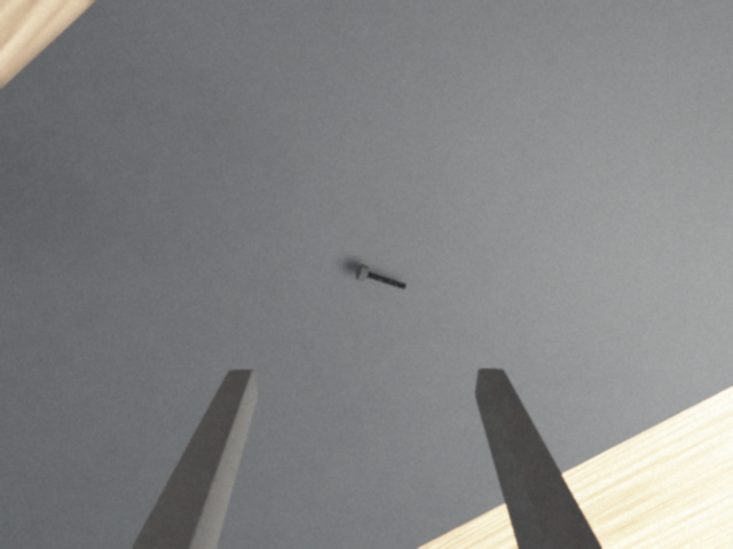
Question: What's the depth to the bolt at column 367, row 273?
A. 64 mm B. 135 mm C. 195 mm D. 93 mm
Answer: C. 195 mm

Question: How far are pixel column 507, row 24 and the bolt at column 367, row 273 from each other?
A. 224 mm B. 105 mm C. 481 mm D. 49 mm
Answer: B. 105 mm

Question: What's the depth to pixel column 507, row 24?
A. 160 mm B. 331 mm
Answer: A. 160 mm

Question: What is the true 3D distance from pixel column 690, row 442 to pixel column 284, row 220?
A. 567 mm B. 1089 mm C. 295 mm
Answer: C. 295 mm

